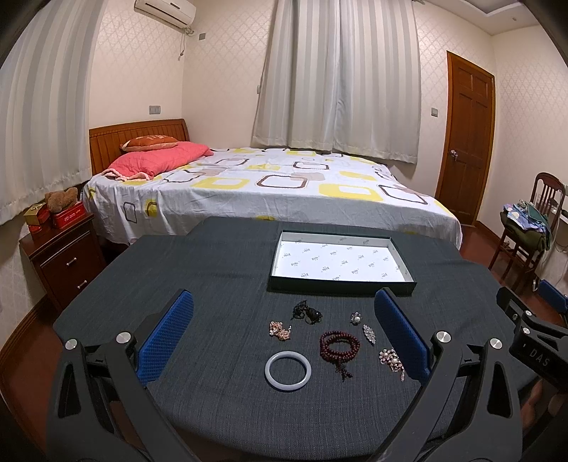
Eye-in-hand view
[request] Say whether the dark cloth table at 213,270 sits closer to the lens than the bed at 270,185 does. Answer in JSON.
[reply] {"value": true}
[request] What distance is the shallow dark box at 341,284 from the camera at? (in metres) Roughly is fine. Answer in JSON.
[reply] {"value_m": 0.43}
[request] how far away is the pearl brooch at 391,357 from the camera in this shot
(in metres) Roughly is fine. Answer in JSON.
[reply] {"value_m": 0.29}
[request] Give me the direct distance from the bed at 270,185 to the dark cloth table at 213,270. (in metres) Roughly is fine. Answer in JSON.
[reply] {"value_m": 0.54}
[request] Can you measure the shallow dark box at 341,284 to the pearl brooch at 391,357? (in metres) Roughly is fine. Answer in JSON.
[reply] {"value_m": 0.18}
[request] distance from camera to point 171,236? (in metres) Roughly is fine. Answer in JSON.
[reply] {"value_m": 0.62}
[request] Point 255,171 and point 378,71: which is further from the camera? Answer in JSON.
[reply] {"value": "point 378,71"}
